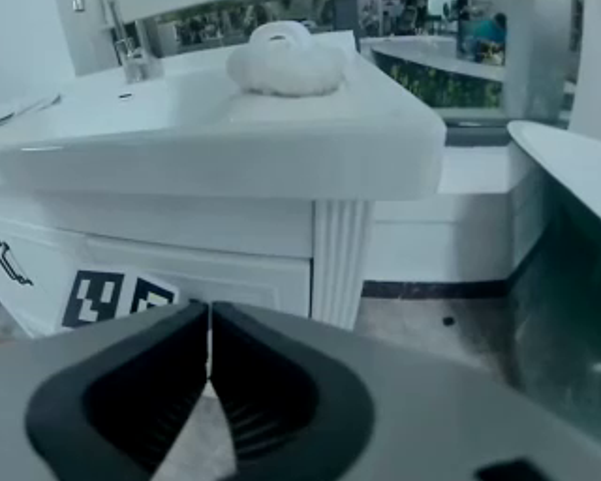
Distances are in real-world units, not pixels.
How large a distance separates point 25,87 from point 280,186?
1036 mm

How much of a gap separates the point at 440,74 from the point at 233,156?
1446 millimetres

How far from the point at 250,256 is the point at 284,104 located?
0.548ft

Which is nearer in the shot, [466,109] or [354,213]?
[354,213]

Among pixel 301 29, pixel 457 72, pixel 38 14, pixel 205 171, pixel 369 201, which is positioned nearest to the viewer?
pixel 205 171

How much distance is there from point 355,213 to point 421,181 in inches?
2.65

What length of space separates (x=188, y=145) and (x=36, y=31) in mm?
881

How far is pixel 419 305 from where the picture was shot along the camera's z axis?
1028 mm

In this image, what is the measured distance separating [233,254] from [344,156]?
0.160 metres

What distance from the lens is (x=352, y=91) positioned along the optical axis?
28.7cm

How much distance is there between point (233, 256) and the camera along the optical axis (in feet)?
0.909

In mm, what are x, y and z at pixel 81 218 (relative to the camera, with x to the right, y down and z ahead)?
(-252, -12, 269)

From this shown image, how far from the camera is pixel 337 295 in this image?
302 millimetres

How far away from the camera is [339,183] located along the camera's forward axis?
172 mm

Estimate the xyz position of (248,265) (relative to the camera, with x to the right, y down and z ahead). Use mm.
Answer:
(-49, 26, 282)

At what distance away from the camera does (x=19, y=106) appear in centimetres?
44.0

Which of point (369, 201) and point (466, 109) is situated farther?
point (466, 109)

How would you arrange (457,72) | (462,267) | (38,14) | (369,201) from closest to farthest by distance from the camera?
1. (369,201)
2. (38,14)
3. (462,267)
4. (457,72)

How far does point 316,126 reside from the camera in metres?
0.152

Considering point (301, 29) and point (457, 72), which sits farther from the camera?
point (457, 72)

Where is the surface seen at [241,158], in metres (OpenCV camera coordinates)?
(-0.035, -0.049, 0.164)

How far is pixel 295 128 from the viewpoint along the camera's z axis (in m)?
0.152

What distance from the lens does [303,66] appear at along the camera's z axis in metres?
0.287
